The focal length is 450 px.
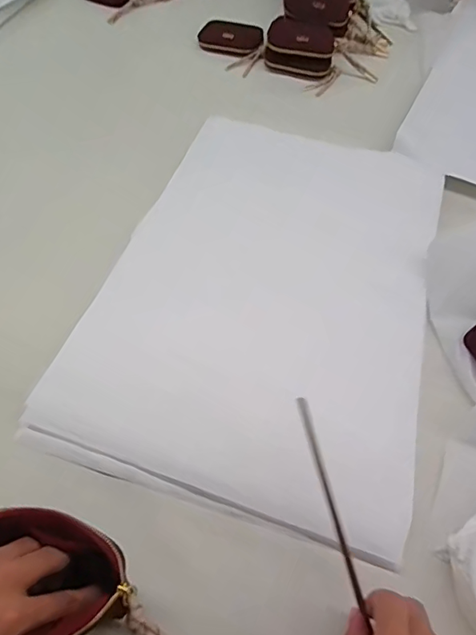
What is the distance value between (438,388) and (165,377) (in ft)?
0.95

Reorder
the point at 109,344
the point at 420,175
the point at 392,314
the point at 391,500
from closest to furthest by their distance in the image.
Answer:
the point at 391,500
the point at 109,344
the point at 392,314
the point at 420,175

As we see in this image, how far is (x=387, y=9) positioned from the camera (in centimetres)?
94.1

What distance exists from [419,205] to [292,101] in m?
0.29

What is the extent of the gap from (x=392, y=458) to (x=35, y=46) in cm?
93.2

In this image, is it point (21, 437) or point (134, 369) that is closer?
point (21, 437)

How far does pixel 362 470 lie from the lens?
1.433 ft

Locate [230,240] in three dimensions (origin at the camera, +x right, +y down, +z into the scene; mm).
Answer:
(-10, -105, 611)

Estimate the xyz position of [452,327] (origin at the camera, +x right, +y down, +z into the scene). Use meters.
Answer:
(0.234, 0.011, 0.496)

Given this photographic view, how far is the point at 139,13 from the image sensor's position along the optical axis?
0.89 metres

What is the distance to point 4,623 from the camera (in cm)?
27.3

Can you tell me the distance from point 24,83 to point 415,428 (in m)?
0.89

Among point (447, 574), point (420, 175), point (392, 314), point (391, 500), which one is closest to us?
point (447, 574)

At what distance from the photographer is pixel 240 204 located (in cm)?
68.8

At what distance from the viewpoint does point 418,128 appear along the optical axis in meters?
0.67

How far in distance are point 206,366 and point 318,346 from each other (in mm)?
132

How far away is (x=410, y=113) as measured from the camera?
69.4 centimetres

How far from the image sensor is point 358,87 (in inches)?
31.00

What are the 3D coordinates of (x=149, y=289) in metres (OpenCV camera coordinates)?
(-0.105, -0.034, 0.527)

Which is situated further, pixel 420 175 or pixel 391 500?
pixel 420 175

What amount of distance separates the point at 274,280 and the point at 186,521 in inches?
12.02

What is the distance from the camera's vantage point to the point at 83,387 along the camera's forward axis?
470mm

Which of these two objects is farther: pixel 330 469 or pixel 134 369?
pixel 134 369
